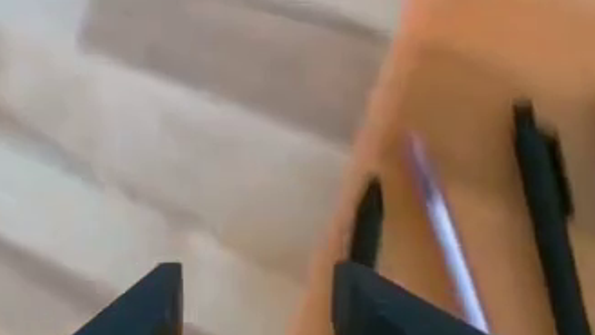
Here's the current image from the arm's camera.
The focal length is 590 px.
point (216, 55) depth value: 22.6 cm
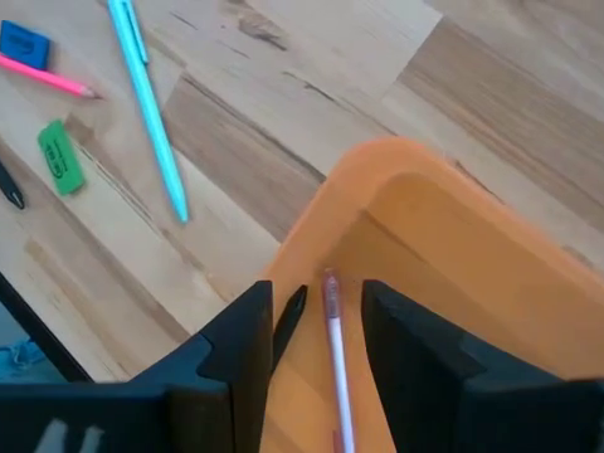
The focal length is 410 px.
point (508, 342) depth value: 18.9 cm
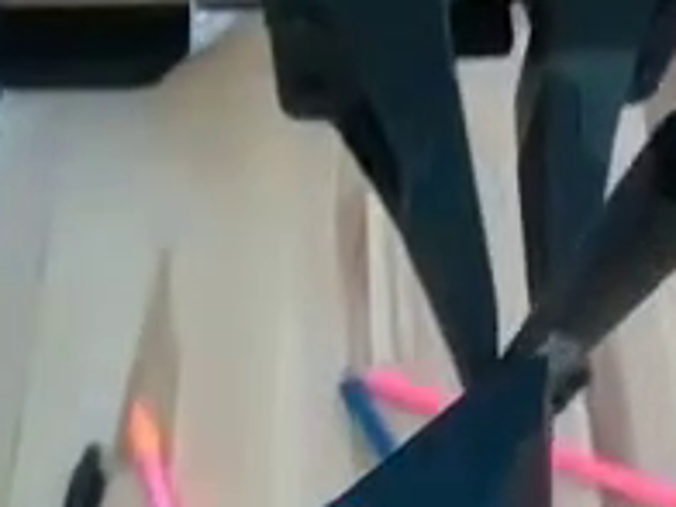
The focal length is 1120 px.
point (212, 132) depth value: 59.8 cm
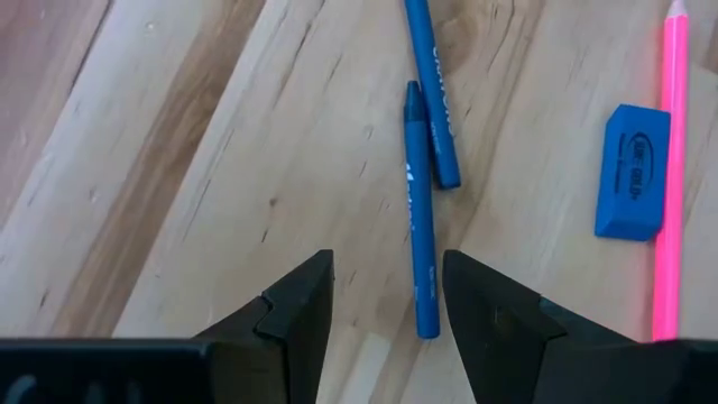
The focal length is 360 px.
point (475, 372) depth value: 8.5 cm
